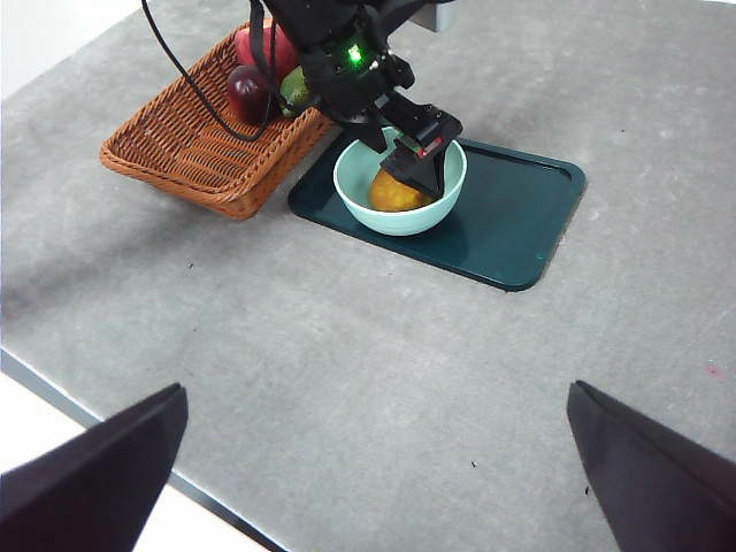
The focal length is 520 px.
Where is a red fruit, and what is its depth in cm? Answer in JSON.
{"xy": [248, 92], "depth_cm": 57.0}
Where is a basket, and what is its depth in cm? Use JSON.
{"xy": [173, 146], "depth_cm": 59.2}
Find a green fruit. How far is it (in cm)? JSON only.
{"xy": [294, 91], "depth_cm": 56.6}
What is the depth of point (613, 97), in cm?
57.4
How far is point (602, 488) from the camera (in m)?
0.107
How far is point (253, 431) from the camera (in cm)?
39.4
